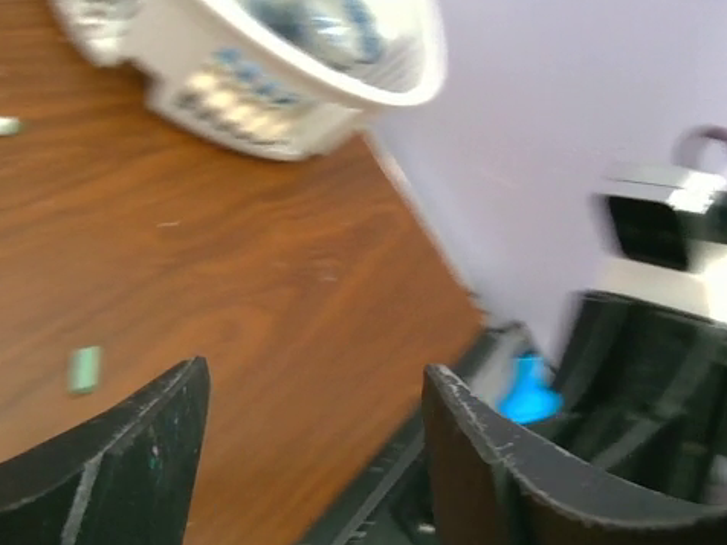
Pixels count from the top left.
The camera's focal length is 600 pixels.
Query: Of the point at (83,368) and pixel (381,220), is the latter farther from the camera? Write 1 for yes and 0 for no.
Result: 1
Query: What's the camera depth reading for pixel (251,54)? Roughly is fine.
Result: 477mm
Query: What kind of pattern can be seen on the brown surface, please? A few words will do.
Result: Wood grain
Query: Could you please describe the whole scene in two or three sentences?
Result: A brown wooden surface fills much of the view, with a white plastic basket near the top and a small green piece lying on the left. Two dark gripper fingers reach in from the bottom edge. On the right, beside a pale wall, there is some blurry black and white equipment and a bright blue object.
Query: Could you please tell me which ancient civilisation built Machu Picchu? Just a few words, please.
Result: The Inca civilisation
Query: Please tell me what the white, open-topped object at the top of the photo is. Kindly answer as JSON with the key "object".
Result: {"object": "plastic basket"}
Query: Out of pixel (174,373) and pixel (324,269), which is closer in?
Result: Pixel (174,373)
